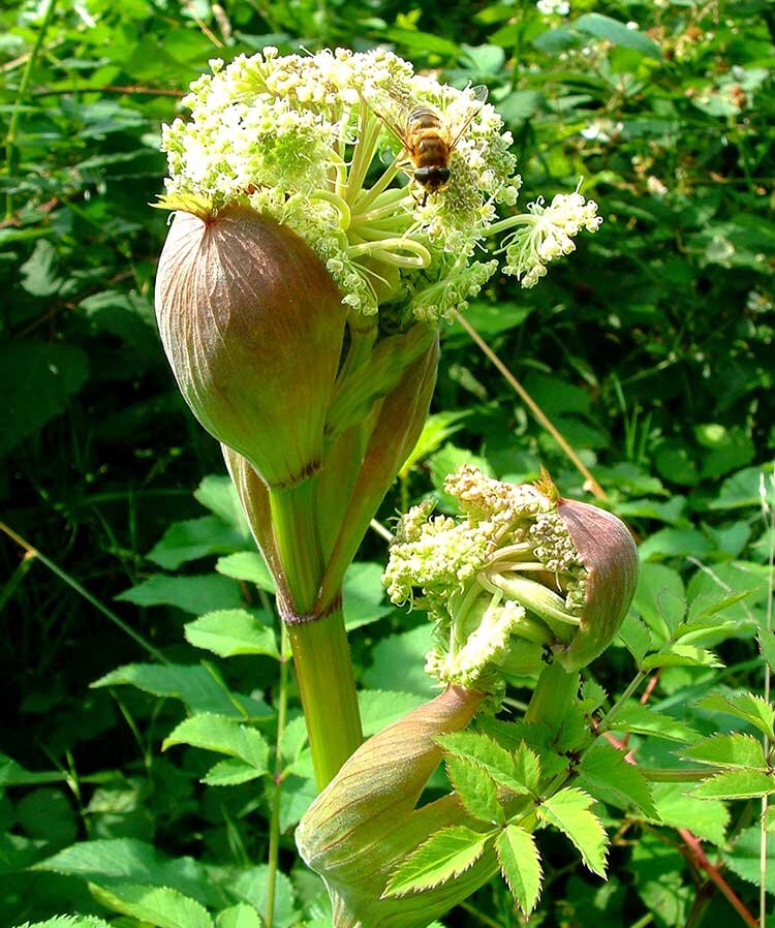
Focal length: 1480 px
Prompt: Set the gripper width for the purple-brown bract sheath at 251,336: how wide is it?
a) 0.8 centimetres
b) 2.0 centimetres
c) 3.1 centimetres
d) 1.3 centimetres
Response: c

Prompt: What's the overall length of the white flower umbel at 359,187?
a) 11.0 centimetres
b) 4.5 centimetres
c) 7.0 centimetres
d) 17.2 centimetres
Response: c

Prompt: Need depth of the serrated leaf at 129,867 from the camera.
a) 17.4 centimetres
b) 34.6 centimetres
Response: b

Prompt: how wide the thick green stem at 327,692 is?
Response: 1.0 centimetres

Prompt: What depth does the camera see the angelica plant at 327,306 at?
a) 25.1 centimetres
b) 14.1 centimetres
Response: a

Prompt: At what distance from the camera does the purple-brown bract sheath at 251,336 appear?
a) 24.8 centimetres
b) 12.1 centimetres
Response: a

